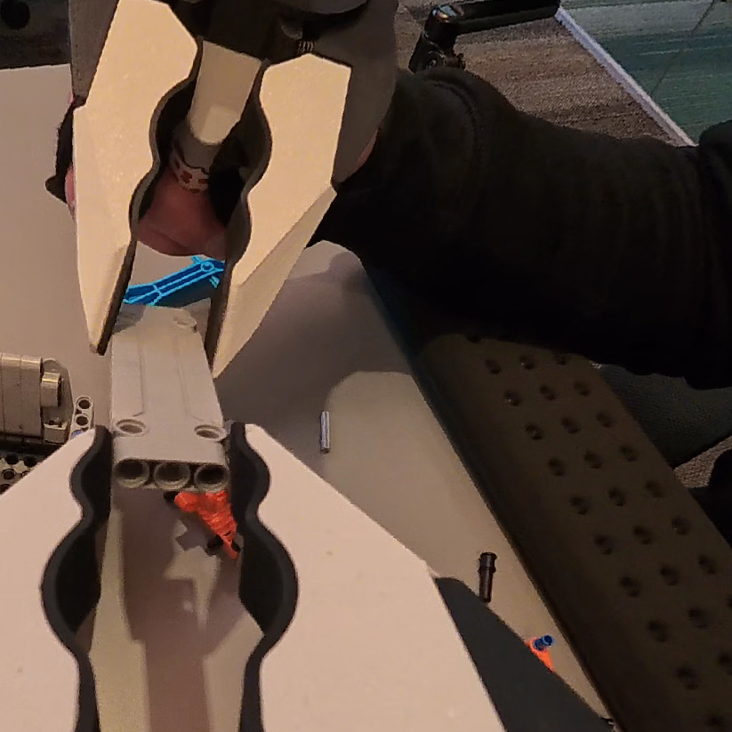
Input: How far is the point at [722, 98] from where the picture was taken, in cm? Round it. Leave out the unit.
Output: 247
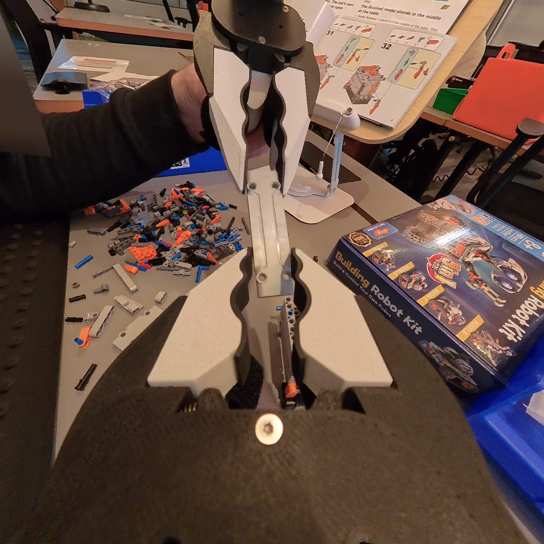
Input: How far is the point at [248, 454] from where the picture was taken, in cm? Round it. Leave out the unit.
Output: 5
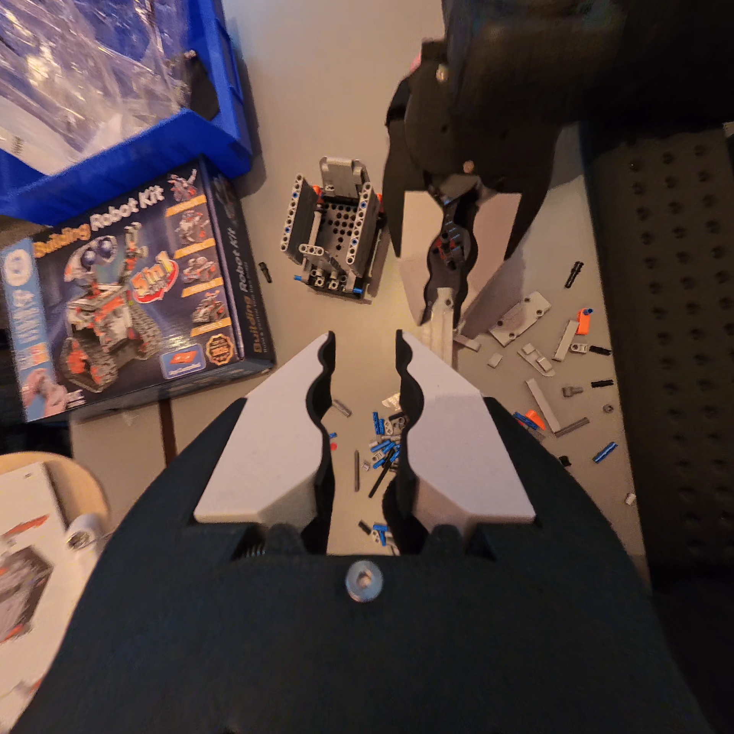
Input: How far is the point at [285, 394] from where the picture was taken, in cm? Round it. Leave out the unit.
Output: 9
